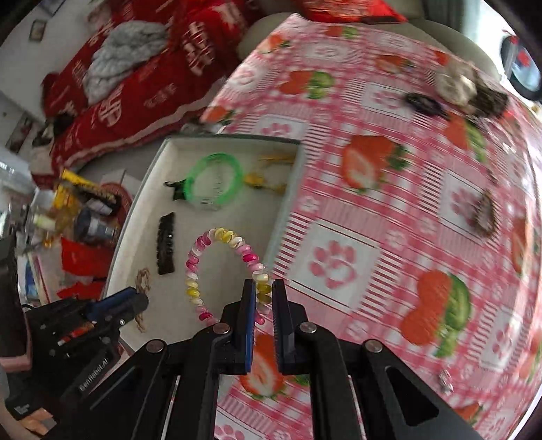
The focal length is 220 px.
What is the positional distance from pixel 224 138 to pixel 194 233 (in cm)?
12.3

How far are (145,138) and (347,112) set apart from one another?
1.305 meters

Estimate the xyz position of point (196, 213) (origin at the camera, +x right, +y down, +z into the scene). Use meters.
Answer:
(-0.091, -0.009, 0.254)

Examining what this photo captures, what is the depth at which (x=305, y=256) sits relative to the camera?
20.7cm

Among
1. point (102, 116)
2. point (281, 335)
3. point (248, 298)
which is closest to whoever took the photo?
point (281, 335)

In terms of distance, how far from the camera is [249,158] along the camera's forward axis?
0.835ft

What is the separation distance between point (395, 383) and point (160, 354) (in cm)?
7.7

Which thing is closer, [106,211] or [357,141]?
[357,141]

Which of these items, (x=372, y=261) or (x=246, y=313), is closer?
(x=246, y=313)

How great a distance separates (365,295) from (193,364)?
0.172 m

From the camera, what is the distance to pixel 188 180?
260 mm

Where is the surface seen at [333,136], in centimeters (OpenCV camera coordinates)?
(7.7, -10.4, 24.3)

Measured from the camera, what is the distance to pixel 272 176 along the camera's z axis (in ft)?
0.785

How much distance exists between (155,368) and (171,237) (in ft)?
0.715

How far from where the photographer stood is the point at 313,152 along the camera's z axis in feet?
0.799

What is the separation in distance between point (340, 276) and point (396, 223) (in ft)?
0.257

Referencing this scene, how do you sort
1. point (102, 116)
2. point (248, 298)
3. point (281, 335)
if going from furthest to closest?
1. point (102, 116)
2. point (248, 298)
3. point (281, 335)

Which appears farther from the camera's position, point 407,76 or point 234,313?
point 407,76

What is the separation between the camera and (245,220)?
9.11 inches

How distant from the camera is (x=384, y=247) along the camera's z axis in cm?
18.7

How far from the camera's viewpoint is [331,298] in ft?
0.612

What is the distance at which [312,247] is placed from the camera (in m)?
0.208

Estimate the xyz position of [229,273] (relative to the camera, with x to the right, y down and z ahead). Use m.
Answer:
(-0.043, 0.055, 0.217)
